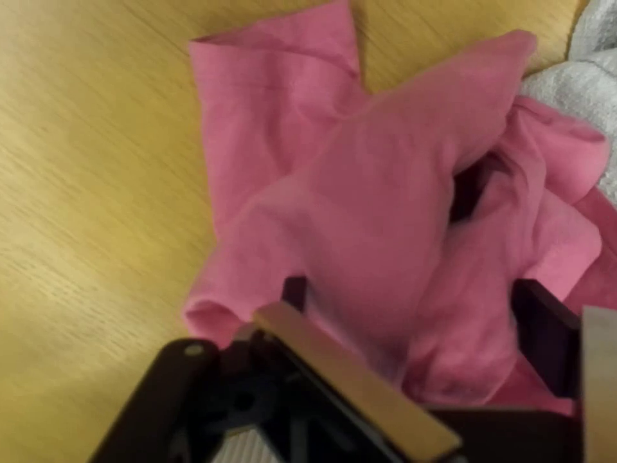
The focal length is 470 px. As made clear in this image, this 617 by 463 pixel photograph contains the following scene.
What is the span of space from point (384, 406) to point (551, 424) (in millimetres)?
34

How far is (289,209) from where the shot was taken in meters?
0.165

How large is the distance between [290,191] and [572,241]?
108 millimetres

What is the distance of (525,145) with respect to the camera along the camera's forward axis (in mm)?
179

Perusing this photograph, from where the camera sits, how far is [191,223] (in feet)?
0.827

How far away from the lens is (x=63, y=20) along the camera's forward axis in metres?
0.230

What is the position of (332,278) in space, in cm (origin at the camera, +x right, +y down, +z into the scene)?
(0.8, 1.6, 15.6)

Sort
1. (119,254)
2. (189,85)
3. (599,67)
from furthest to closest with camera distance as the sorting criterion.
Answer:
(119,254) > (189,85) > (599,67)

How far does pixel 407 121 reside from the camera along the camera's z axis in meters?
0.163

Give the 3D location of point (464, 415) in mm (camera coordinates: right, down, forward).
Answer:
(31, 36, 92)

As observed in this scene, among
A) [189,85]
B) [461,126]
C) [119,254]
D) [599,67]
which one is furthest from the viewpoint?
[119,254]

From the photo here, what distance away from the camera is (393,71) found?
0.226m

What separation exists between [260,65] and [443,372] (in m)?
0.158

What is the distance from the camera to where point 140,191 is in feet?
0.819

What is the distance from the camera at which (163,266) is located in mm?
259

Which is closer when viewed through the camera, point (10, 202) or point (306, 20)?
point (306, 20)

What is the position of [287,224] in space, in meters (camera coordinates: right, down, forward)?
(-0.007, -0.003, 0.164)

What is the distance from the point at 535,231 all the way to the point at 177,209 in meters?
0.172

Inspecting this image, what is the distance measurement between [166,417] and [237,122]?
16.5 centimetres

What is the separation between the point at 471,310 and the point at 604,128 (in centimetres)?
11.0

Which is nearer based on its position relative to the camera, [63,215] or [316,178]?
[316,178]

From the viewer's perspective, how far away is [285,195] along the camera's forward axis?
168 millimetres

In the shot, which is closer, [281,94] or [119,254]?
[281,94]
